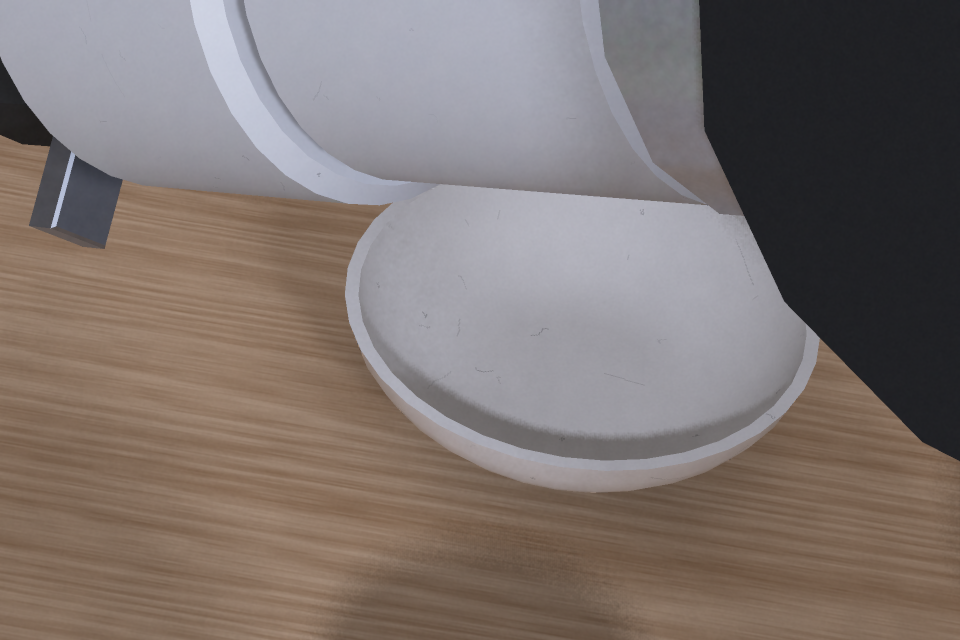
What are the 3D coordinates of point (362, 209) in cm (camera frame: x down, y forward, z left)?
(-2.7, 59.8, 2.9)

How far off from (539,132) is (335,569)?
0.738ft

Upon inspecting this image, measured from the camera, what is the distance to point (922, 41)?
23.3cm

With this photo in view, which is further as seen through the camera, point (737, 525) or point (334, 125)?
point (737, 525)

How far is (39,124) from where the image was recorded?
376mm

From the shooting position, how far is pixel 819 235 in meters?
0.254

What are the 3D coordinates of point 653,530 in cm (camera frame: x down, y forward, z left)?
(4.6, 52.3, -3.8)

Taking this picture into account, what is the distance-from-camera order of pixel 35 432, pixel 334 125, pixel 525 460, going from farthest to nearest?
pixel 35 432, pixel 525 460, pixel 334 125

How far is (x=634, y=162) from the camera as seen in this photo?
294mm

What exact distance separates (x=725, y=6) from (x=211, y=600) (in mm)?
279

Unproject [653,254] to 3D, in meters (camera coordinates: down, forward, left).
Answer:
(-0.016, 0.574, -0.041)

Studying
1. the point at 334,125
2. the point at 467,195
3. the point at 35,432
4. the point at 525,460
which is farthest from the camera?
the point at 467,195

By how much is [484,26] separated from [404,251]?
0.877 feet

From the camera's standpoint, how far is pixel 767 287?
1.824 ft

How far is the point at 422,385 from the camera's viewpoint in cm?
54.0

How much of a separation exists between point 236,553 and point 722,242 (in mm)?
140

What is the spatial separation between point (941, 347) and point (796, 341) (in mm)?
288

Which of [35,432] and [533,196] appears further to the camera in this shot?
[533,196]

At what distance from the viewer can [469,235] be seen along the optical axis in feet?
1.870

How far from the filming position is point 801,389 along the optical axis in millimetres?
521

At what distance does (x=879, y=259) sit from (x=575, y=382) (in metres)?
0.302

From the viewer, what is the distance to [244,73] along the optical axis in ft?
1.053
